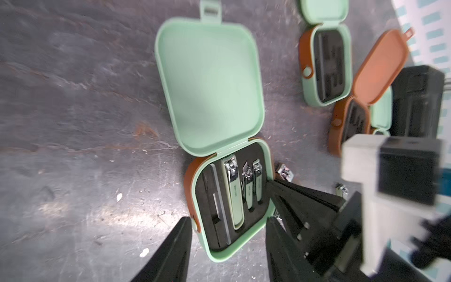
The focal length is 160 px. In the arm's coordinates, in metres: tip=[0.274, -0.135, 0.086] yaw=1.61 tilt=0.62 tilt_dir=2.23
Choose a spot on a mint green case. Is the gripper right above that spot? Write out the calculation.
Mint green case: at (205, 51)
Where the gripper would land: (193, 186)
Offset right in the picture ≈ 0.020 m
Offset up in the picture ≈ 0.120 m
Picture right, in the arm's axes = (cos(yaw), sin(yaw)) = (cos(1.61), sin(1.61)) = (-0.039, 0.999)
Picture up, in the arm's axes = (-sin(yaw), cos(yaw)) = (-0.999, -0.039)
Move = offset right × picture right + offset up × picture up = 0.020 × (-0.039, 0.999) + 0.120 × (-0.999, -0.039) = (-0.121, 0.015) m
Goal = tip + move = (0.274, -0.135) + (-0.121, 0.015) = (0.153, -0.120) m
Distance to move = √((-0.121)² + 0.015²) = 0.122 m
Lined up (within 0.02 m)? 0.122 ≥ 0.02, so no
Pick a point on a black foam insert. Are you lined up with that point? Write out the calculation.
Black foam insert: at (328, 39)
Where the gripper would land: (193, 186)
Offset right in the picture ≈ 0.219 m
Offset up in the picture ≈ 0.171 m
Picture right, in the arm's axes = (cos(yaw), sin(yaw)) = (cos(1.61), sin(1.61)) = (-0.039, 0.999)
Picture up, in the arm's axes = (-sin(yaw), cos(yaw)) = (-0.999, -0.039)
Move = offset right × picture right + offset up × picture up = 0.219 × (-0.039, 0.999) + 0.171 × (-0.999, -0.039) = (-0.179, 0.212) m
Goal = tip + move = (0.274, -0.135) + (-0.179, 0.212) = (0.095, 0.077) m
Distance to move = √((-0.179)² + 0.212²) = 0.277 m
Lined up (within 0.02 m)? 0.277 ≥ 0.02, so no
